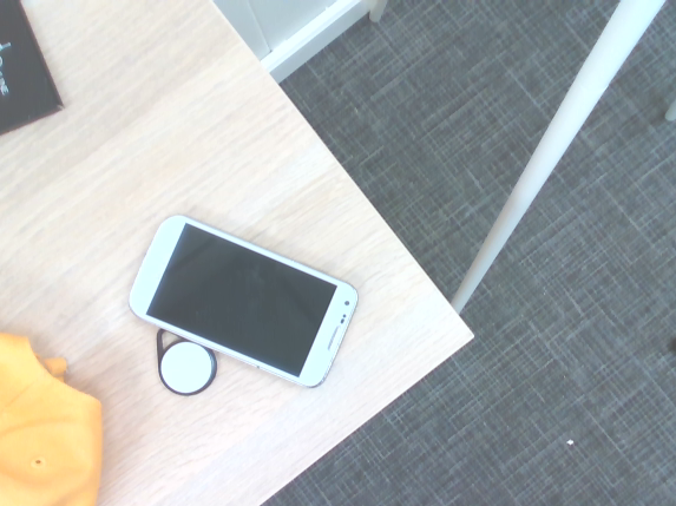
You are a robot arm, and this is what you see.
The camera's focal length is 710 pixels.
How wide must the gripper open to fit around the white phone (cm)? 6.7
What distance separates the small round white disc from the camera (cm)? 42.9
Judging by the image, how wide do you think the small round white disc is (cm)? 3.7
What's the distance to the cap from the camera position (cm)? 37.7
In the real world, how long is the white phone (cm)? 13.0
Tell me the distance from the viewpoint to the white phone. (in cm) 42.6
